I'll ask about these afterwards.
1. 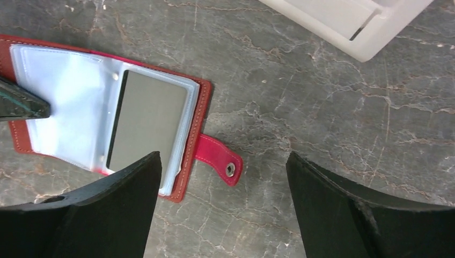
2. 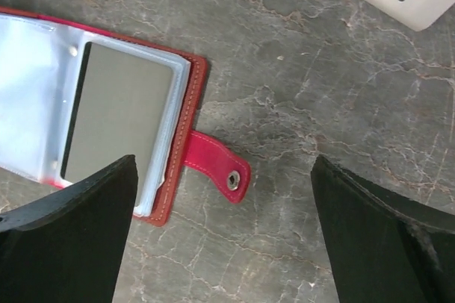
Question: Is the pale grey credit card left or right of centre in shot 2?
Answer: left

